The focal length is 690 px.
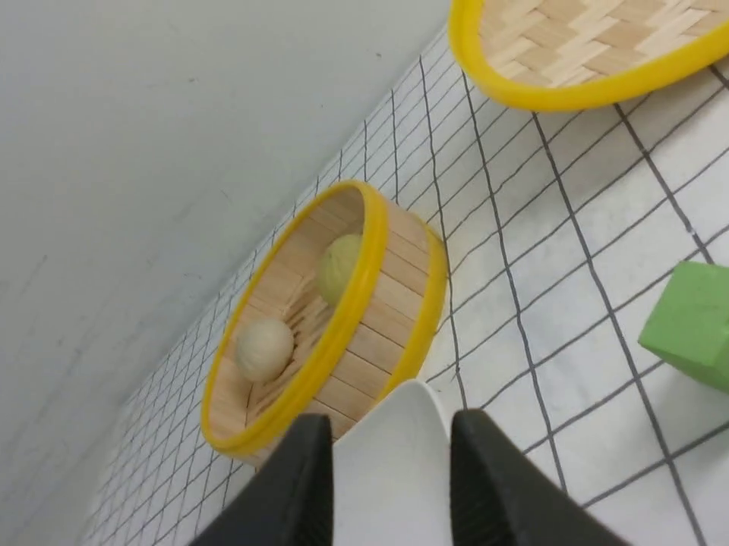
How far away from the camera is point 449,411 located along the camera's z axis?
1.254 ft

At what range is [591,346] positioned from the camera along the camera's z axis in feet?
1.04

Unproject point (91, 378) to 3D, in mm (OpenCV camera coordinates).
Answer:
(-396, 153, 997)

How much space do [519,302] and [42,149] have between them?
2.128ft

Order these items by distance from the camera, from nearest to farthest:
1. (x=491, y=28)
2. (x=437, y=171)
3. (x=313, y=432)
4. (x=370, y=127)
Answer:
1. (x=313, y=432)
2. (x=491, y=28)
3. (x=437, y=171)
4. (x=370, y=127)

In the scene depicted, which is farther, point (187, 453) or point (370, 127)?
point (370, 127)

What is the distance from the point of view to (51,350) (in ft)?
3.16

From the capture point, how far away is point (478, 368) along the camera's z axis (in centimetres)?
38.2

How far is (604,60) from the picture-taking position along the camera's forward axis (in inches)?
15.41

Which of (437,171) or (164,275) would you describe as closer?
(437,171)

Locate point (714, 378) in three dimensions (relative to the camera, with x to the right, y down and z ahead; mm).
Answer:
(117, 35, 232)

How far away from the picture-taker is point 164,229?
0.88 meters

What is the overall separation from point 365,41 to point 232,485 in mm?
491

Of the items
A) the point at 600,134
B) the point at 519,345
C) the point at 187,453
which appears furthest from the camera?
the point at 187,453

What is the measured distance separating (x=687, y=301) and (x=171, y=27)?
660 mm

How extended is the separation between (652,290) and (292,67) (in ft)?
1.88

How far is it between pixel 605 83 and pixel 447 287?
0.554 ft

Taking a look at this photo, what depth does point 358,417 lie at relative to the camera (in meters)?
0.43

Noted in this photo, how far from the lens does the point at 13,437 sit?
1.04m

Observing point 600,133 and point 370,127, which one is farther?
point 370,127

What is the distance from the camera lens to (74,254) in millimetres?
886

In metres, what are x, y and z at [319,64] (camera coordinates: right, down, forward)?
(-0.051, -0.236, 0.782)

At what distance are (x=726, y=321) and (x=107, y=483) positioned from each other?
87.4 cm
